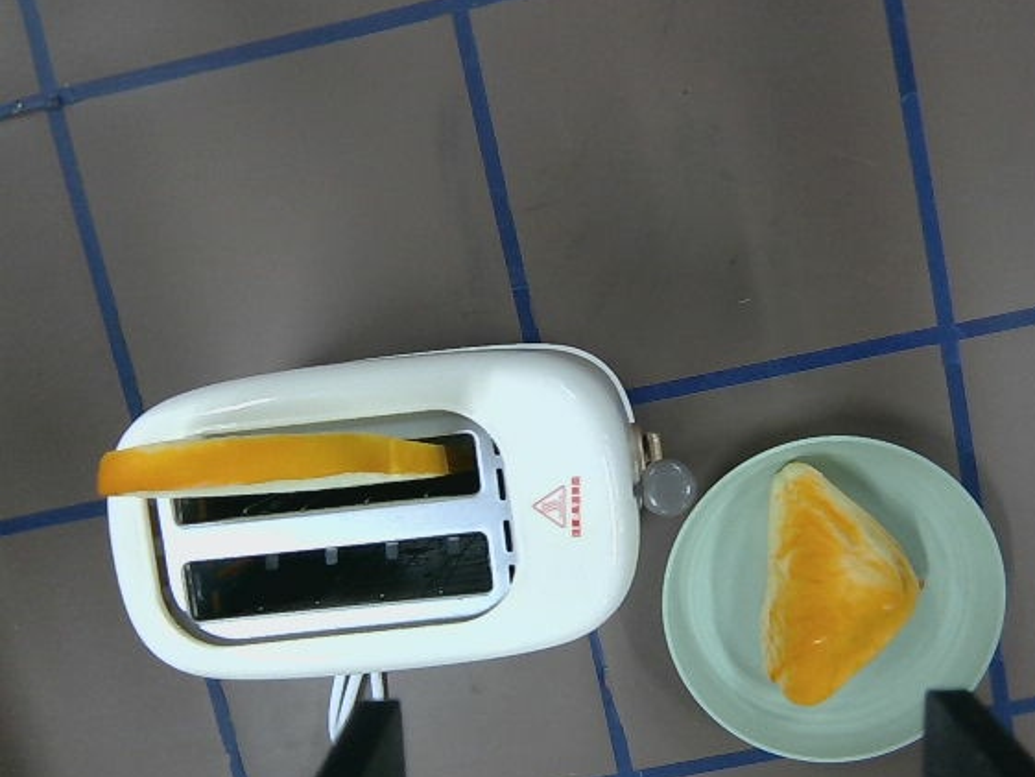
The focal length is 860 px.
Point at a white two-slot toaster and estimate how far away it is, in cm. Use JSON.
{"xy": [502, 558], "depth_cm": 35.8}
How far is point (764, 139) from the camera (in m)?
0.489
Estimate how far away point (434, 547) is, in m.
0.391
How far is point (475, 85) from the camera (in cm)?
48.9
